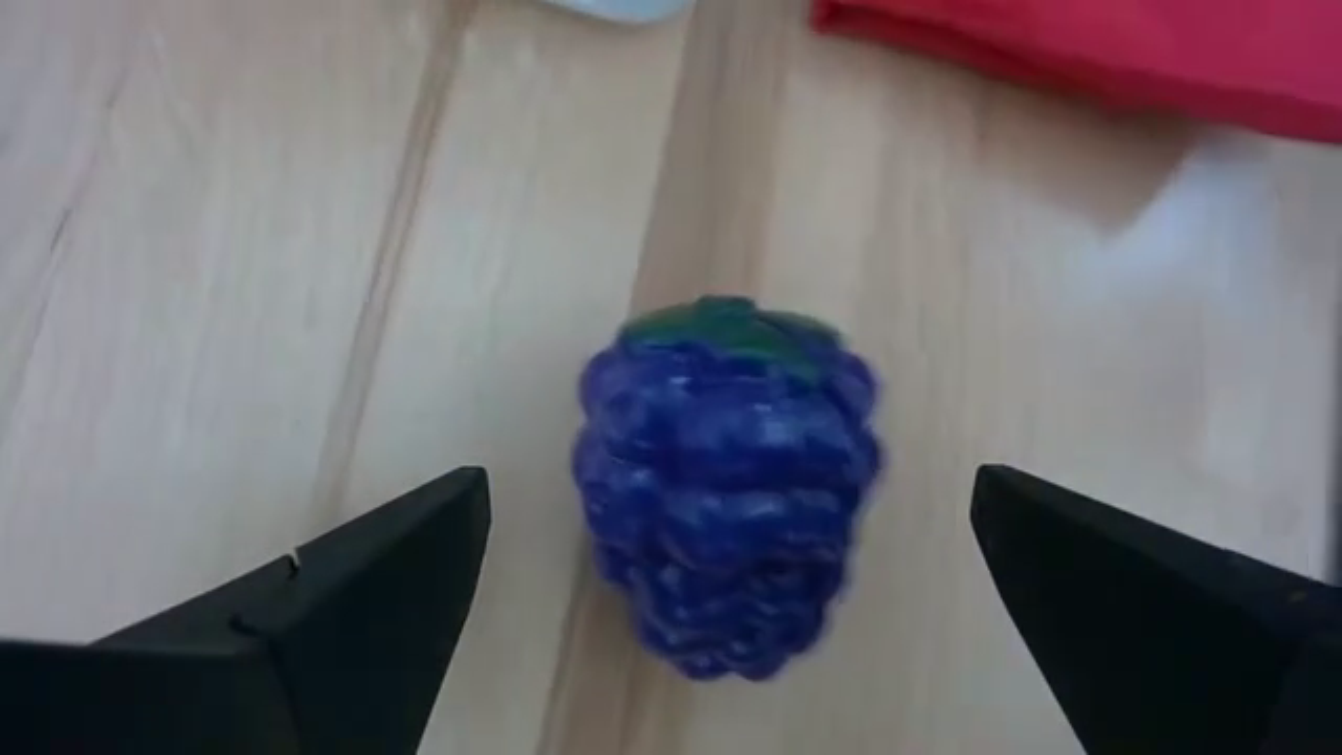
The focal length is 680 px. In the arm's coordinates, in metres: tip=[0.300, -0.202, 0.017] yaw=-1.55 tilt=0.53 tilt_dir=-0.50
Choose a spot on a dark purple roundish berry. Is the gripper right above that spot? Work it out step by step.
Dark purple roundish berry: pixel (728, 483)
Where the gripper would land: (739, 502)
Gap right in the picture ≈ -0.009 m
Gap up in the picture ≈ 0.003 m
Picture right, in the arm's axes = (cos(yaw), sin(yaw)) = (cos(-1.55), sin(-1.55)) = (0.021, -1.000)
Picture up, in the arm's axes = (-sin(yaw), cos(yaw)) = (1.000, 0.021)
Move = gap right × picture right + gap up × picture up = -0.009 × (0.021, -1.000) + 0.003 × (1.000, 0.021) = (0.003, 0.009) m
New position = tip + move = (0.300, -0.202) + (0.003, 0.009) = (0.303, -0.193) m
Distance to move = √(0.003² + 0.009²) = 0.009 m
Lined up (within 0.02 m)? 0.009 < 0.02, so yes
